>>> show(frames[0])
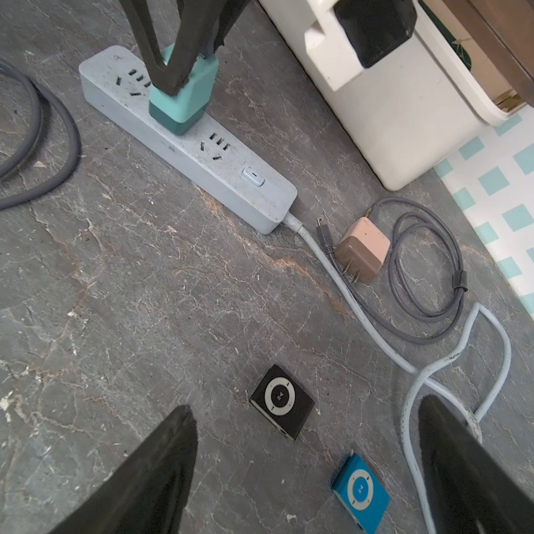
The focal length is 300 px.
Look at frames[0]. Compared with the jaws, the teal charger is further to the left in the image.
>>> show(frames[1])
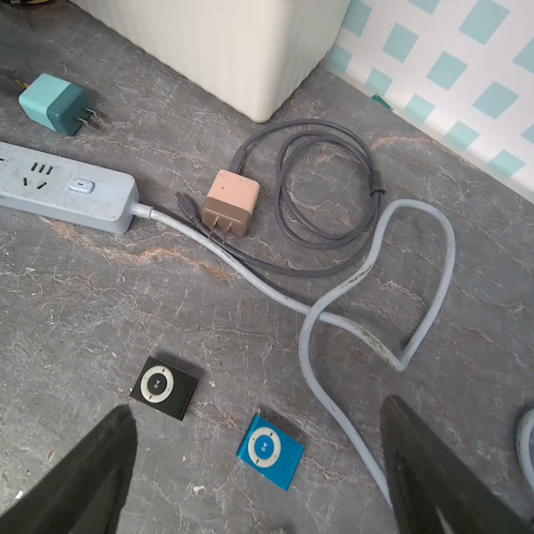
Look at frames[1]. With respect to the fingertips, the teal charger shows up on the left side of the frame.
